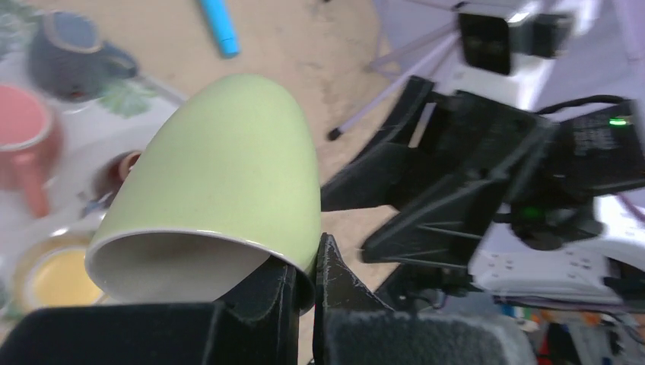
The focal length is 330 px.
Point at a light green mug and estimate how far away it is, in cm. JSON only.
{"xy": [216, 207], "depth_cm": 9.5}
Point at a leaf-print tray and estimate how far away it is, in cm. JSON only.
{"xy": [112, 123], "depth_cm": 39.4}
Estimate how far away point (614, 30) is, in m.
0.56
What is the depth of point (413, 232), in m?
0.18
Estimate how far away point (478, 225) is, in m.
0.20
